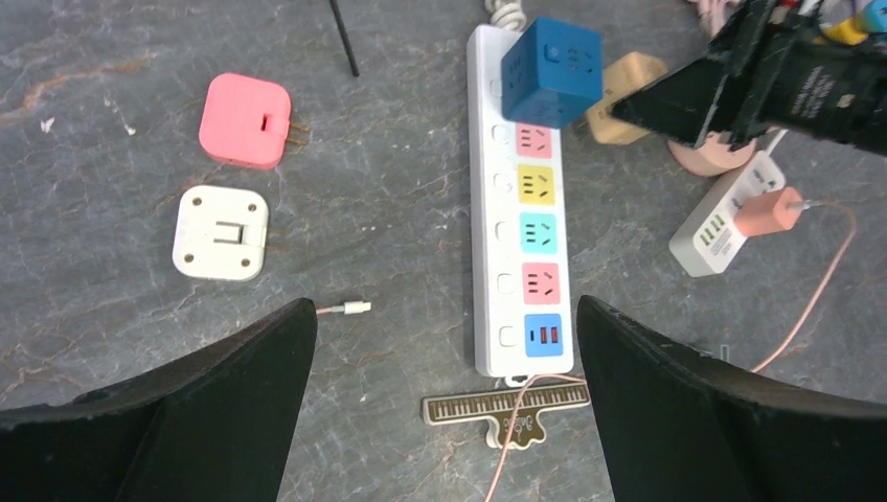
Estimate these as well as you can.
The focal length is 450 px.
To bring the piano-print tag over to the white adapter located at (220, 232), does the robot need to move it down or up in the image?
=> up
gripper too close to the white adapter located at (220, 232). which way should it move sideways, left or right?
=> right
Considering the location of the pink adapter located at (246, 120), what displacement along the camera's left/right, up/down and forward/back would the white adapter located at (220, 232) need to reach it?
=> right by 1.1 centimeters, up by 8.3 centimeters, forward by 1.7 centimeters
